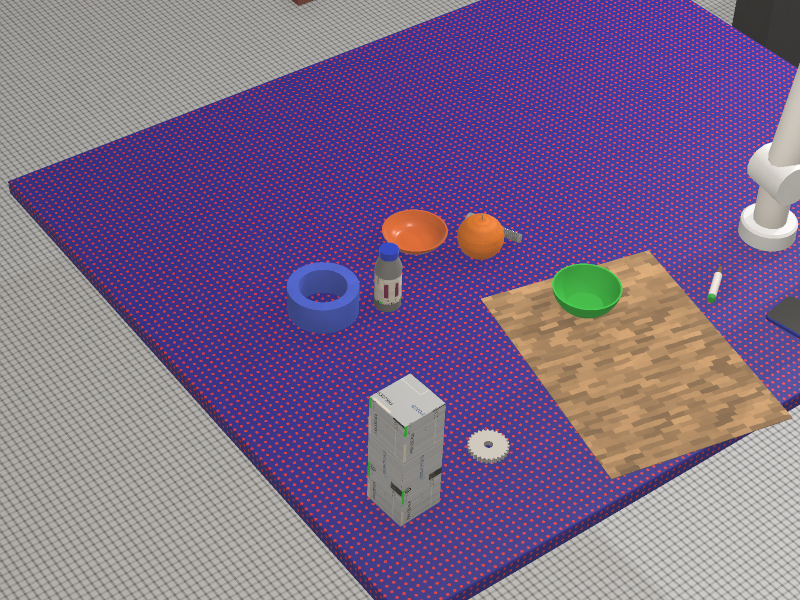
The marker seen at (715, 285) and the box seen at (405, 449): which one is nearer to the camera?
the box
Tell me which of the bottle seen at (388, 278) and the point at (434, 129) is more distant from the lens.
the point at (434, 129)
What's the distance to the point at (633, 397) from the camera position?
2.5 metres
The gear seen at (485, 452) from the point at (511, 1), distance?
1.2 metres
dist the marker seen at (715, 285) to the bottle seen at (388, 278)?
0.5 metres
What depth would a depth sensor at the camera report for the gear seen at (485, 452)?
2.4 metres
